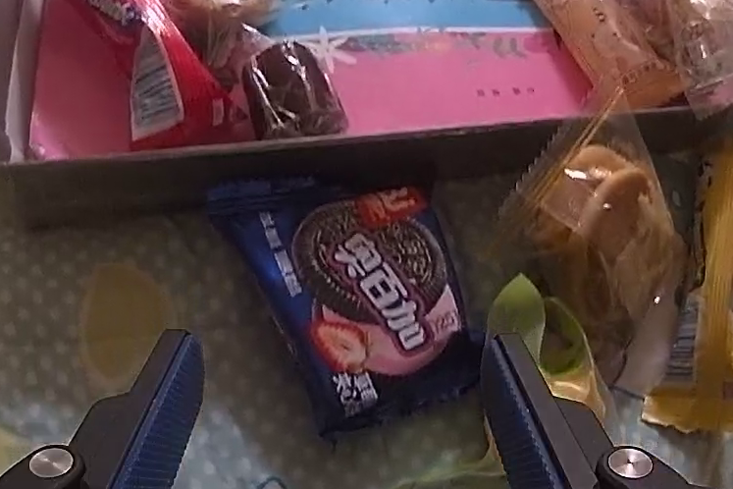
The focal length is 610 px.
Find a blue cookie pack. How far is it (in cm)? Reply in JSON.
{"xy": [357, 279], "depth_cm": 15.8}
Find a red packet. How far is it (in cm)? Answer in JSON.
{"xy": [177, 102], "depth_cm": 16.5}
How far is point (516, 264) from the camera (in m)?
0.19
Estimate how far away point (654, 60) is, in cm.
20.5
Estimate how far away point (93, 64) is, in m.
0.19
